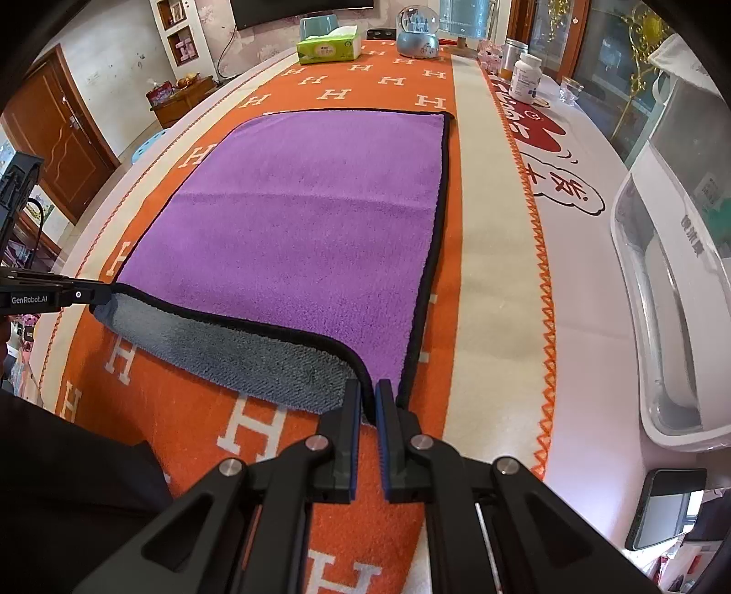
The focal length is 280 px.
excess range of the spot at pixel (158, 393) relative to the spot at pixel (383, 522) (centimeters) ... 3
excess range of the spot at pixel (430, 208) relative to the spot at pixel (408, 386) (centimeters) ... 6
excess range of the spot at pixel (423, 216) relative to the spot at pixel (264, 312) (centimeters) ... 3
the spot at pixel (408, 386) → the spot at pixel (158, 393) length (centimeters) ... 18
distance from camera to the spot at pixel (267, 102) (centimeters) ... 34
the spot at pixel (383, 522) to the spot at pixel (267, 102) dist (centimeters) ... 54
